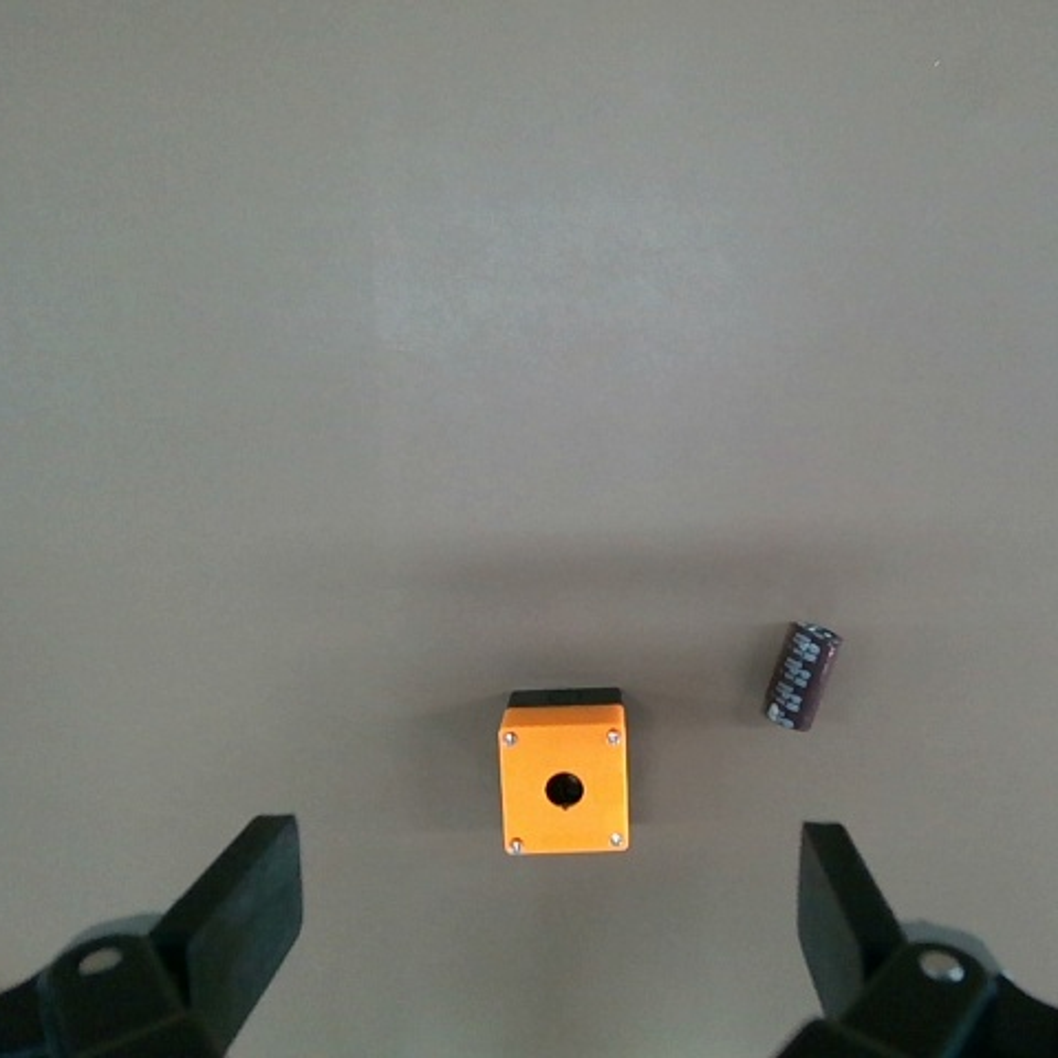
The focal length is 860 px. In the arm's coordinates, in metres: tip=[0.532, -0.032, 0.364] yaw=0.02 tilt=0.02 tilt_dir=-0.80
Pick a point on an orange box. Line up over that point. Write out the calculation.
Orange box: at (560, 737)
Spot straight below the gripper: (584, 553)
Error right in the picture ≈ -0.015 m
Error up in the picture ≈ -0.097 m
Picture right, in the arm's axes = (cos(yaw), sin(yaw)) = (cos(0.02), sin(0.02)) = (1.000, 0.020)
Picture up, in the arm's axes = (-sin(yaw), cos(yaw)) = (-0.020, 1.000)
Move = error right × picture right + error up × picture up = -0.015 × (1.000, 0.020) + (-0.097) × (-0.020, 1.000) = (-0.013, -0.097) m
Goal = tip + move = (0.532, -0.032) + (-0.013, -0.097) = (0.519, -0.129) m
Distance to move = √((-0.013)² + (-0.097)²) = 0.098 m
Lined up before moving (within 0.02 m)? 0.098 ≥ 0.02, so no
